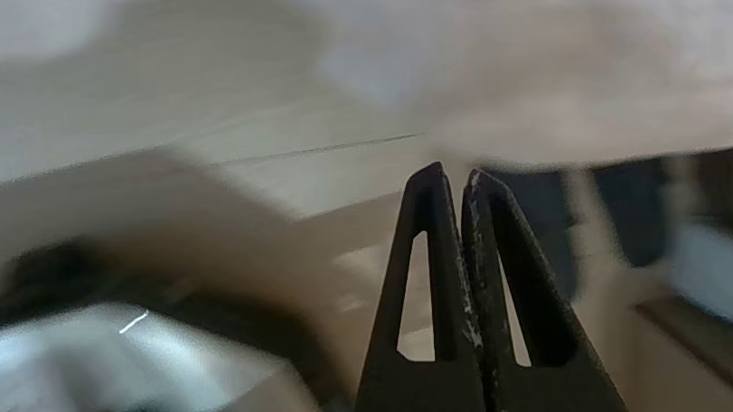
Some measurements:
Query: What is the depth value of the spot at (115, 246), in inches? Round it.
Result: 28 in.
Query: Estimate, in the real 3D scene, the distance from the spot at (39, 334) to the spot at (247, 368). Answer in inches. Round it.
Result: 6 in.
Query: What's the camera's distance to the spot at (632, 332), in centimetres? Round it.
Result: 88 cm.
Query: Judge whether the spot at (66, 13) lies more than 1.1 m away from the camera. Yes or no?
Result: No.
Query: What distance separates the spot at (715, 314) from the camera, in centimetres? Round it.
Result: 80 cm.
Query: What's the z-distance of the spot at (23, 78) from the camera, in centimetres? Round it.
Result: 63 cm.
